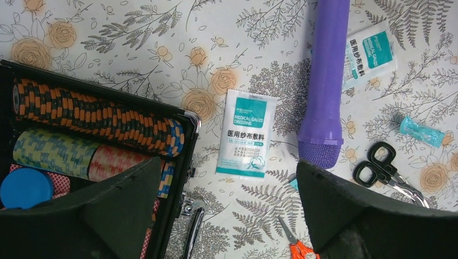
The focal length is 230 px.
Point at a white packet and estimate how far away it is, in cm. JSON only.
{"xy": [250, 107], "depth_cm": 26.9}
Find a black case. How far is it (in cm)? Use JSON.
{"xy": [12, 68], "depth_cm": 21.7}
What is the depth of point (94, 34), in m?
0.245
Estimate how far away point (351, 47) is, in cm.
26.7
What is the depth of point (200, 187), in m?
0.283
